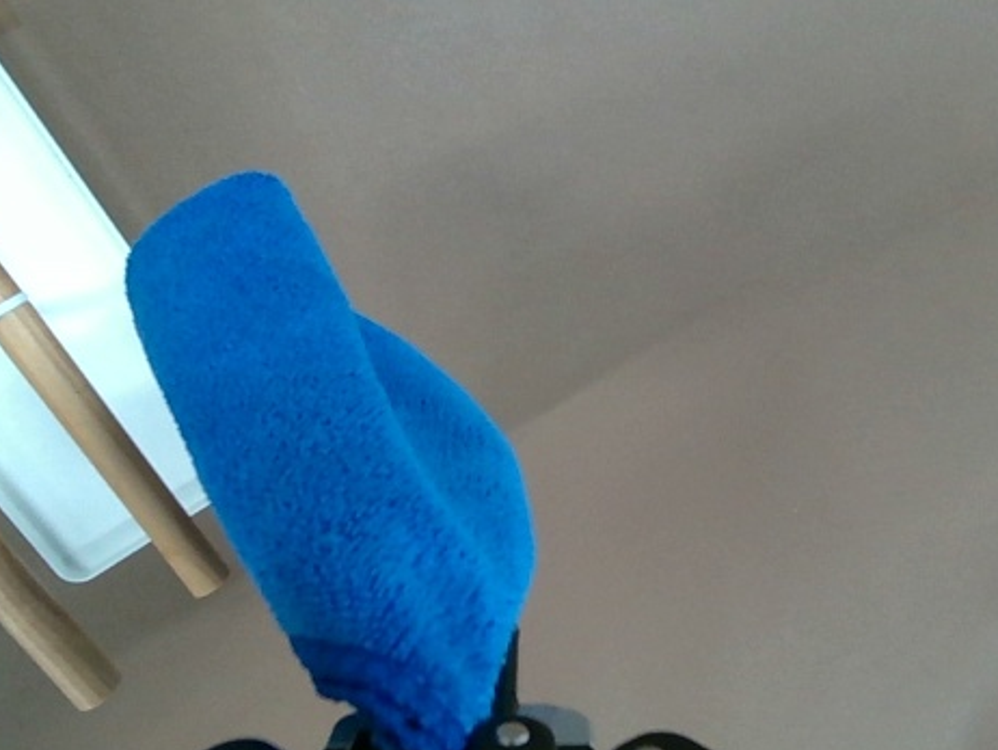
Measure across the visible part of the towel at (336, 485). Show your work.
Real size ~ 4.5 cm
Edges: (233, 546), (476, 404)
Apparent size = sqrt((476 - 233)**2 + (546 - 404)**2) = 281 px
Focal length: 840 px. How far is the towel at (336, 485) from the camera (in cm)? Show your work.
Depth = focal length * real size / apparent size = 840 * 4.5 / 281 = 13.5 cm
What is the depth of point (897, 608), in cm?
54.6
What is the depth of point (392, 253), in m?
0.40
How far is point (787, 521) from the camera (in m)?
0.50
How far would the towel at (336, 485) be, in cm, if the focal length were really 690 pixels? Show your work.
Depth = focal length * real size / apparent size = 690 * 4.5 / 281 = 11.0 cm
